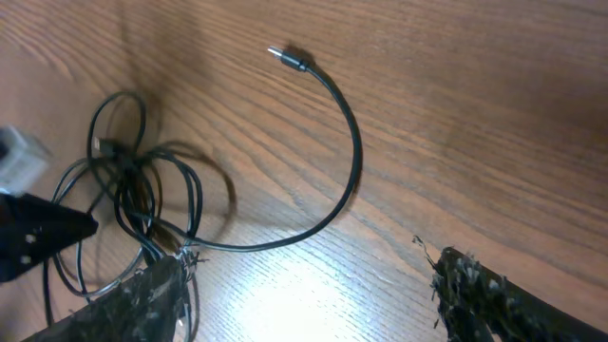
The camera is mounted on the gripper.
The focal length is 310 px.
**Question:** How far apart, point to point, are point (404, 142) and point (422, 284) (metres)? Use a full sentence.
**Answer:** From point (404, 142) to point (422, 284) it is 0.100 metres.

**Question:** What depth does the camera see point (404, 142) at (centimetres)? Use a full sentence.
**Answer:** Point (404, 142) appears at a camera distance of 22.2 centimetres.

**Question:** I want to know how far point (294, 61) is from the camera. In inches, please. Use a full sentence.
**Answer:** From the lens, point (294, 61) is about 10.0 inches away.

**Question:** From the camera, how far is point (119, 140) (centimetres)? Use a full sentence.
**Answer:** From the viewpoint of this photo, point (119, 140) is 33.7 centimetres away.

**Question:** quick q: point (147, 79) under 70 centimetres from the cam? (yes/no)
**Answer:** yes

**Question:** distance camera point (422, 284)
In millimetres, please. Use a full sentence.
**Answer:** The depth of point (422, 284) is 210 millimetres.

